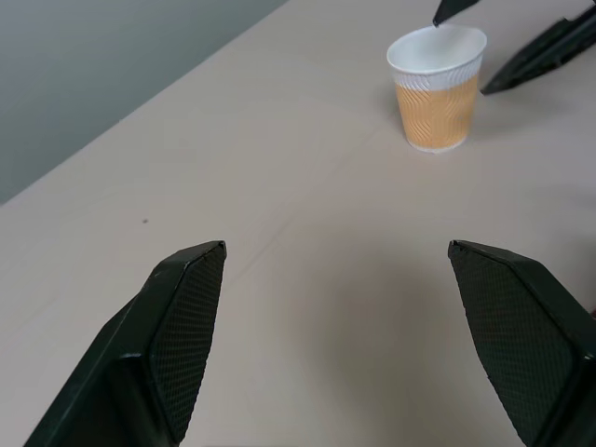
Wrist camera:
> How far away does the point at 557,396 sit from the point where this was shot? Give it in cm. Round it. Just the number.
6
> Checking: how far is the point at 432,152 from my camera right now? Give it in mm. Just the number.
332
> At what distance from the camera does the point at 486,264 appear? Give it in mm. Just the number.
85
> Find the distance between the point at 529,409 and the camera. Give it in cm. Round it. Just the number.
7
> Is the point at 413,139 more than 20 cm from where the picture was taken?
Yes
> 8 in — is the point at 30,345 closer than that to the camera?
No
